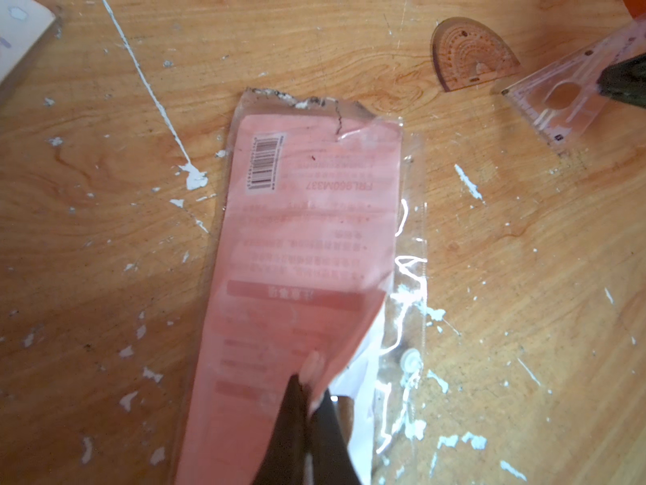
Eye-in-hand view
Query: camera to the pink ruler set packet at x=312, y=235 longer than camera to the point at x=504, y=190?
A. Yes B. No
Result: B
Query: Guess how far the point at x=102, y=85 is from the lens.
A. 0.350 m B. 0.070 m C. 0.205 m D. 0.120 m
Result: D
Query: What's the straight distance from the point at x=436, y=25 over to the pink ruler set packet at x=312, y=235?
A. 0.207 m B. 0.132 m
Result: A
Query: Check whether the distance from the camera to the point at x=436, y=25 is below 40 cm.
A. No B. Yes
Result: B
